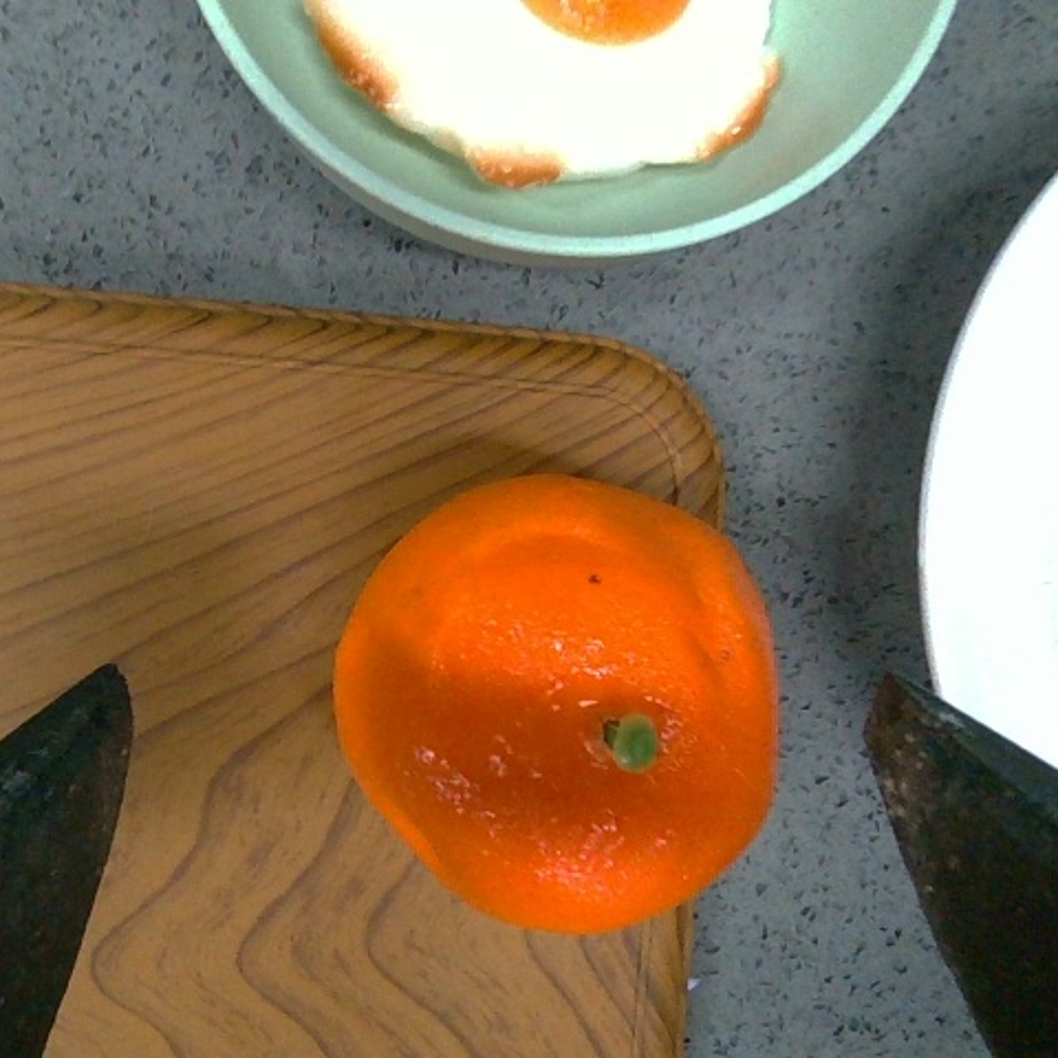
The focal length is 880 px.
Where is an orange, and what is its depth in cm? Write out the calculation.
Pixel: (554, 684)
Endpoints: (555, 477), (555, 929)
Apparent size = 929 - 477 = 452 px
Real size: about 6.8 cm
Distance = focal length * real size / apparent size = 880 * 6.8 / 452 = 13.2 cm
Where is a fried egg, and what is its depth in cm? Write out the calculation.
Pixel: (545, 89)
Endpoints: (362, 93), (770, 93)
Apparent size = 770 - 362 = 408 px
Real size: about 8.3 cm
Distance = focal length * real size / apparent size = 880 * 8.3 / 408 = 17.9 cm
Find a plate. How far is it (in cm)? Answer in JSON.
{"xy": [1019, 479], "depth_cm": 17.5}
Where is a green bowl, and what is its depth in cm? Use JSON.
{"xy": [834, 56], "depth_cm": 16.5}
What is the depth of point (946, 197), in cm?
20.7
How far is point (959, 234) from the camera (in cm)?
20.7
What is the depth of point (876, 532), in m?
0.202
